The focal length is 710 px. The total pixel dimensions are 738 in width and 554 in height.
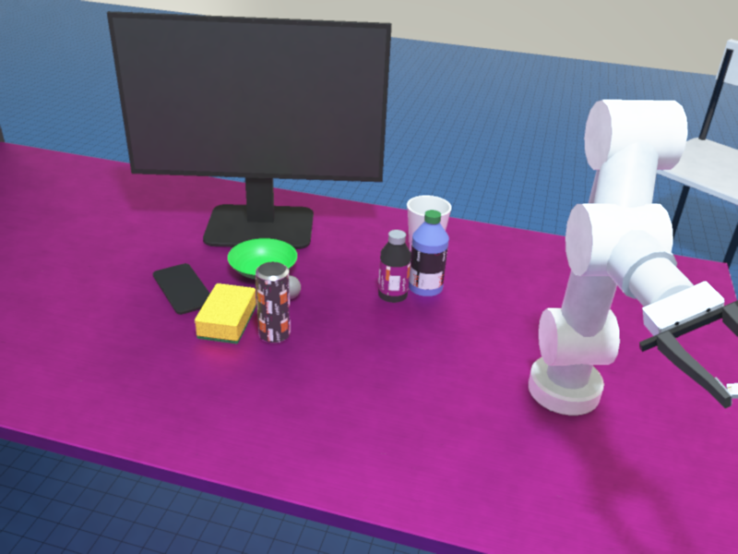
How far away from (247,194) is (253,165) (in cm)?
7.2

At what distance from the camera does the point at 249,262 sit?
4.576 ft

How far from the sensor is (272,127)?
139.1cm

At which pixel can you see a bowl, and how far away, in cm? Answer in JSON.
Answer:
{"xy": [259, 254], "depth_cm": 141.2}

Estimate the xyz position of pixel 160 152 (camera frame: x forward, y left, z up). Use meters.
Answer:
(1.417, 0.413, 0.246)

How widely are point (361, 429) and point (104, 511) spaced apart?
3.560 ft

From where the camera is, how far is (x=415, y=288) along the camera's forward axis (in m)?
1.332

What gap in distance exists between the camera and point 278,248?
141.3 cm

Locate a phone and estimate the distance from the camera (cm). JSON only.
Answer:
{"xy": [182, 288], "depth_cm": 130.5}

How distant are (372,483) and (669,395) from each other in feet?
1.671

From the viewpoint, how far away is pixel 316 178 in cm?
145.2

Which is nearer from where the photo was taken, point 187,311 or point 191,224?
point 187,311

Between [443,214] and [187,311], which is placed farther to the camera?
[443,214]

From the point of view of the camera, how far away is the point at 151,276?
134.8 cm

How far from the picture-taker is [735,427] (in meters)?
1.077

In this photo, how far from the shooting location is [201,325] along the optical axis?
1.180 metres

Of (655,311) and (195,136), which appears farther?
(195,136)

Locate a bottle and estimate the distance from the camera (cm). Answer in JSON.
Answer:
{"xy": [428, 256], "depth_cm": 128.4}

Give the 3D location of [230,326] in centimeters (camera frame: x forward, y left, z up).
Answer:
(117.2, 22.8, -8.1)

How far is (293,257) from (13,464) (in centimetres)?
112.4
